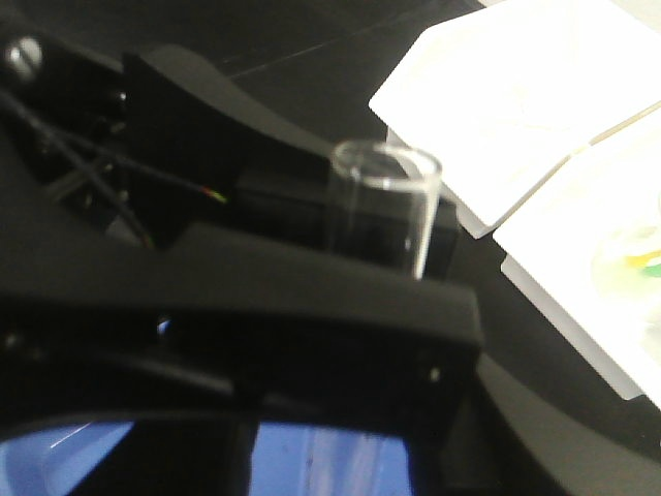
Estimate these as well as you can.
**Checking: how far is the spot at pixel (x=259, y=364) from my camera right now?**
2.8 inches

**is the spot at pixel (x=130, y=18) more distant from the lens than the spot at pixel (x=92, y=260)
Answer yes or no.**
yes

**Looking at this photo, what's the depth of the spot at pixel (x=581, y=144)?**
14.6 inches

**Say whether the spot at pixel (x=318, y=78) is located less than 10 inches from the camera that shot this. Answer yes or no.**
no

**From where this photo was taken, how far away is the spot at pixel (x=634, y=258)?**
16.0 inches

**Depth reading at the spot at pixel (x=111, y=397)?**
2.5 inches

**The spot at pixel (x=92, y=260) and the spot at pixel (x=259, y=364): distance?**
1.0 inches

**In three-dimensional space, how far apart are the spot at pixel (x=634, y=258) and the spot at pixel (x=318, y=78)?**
13.7 inches

